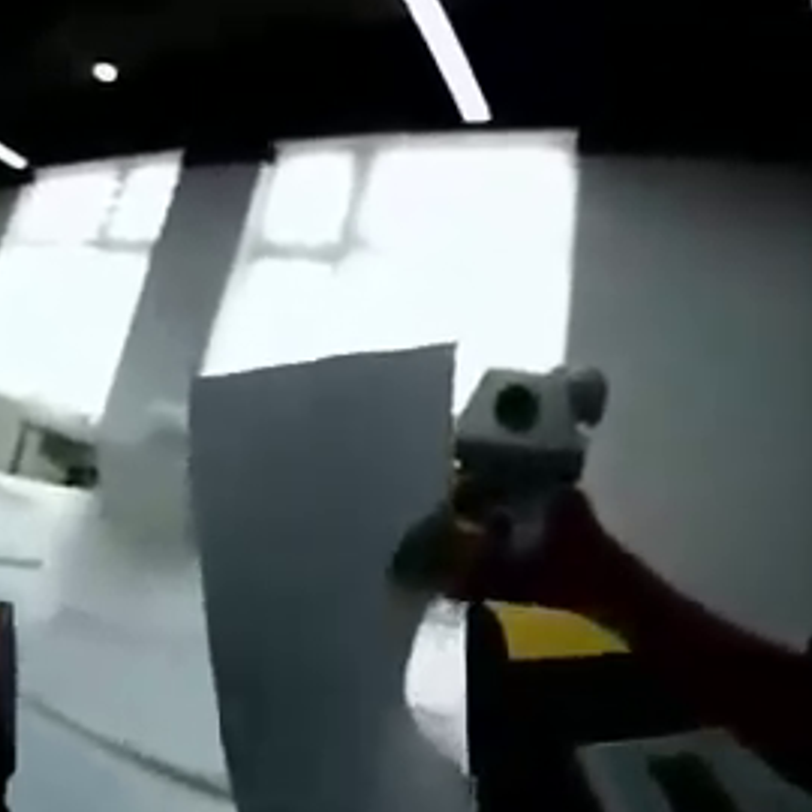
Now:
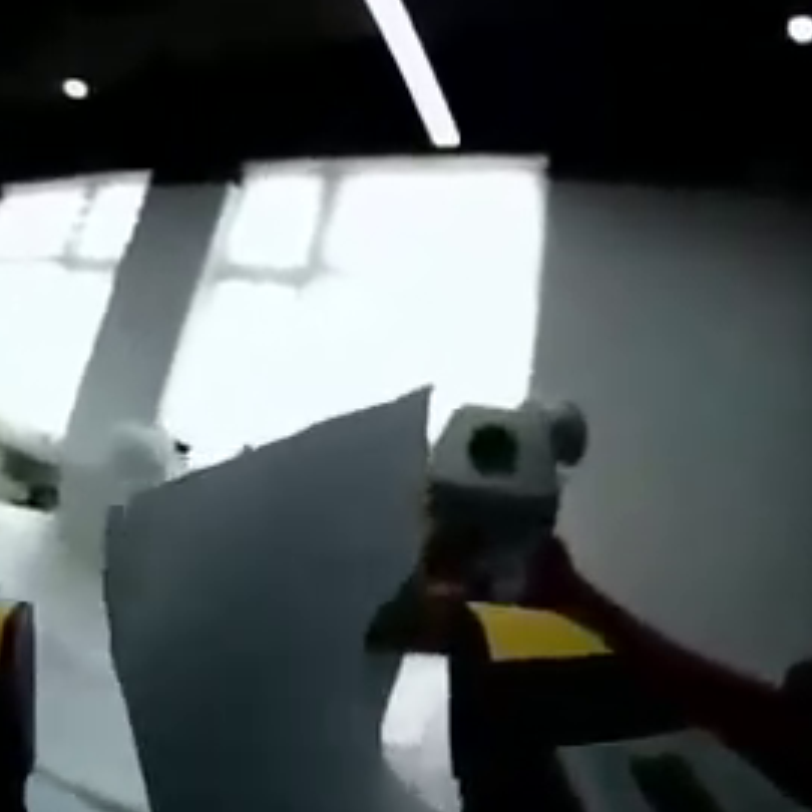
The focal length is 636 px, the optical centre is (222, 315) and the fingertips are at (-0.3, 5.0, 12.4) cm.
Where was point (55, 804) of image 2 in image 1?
[105, 763]
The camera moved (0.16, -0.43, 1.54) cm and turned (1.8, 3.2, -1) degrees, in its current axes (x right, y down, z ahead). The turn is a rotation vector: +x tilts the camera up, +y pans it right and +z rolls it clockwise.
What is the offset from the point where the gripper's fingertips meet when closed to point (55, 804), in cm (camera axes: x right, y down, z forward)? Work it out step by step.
Match in image 1: (105, 763)
Lens distortion: too large to triangulate
Estimated depth ~ 23.7 cm
Right of the camera ~ -8.3 cm
Down from the camera ~ 24.2 cm
Offset = (right, down, depth) - fingertips = (-8.3, 24.2, 23.7) - (-0.3, 5.0, 12.4) = (-8.0, 19.2, 11.3) cm
Between the fingers? no
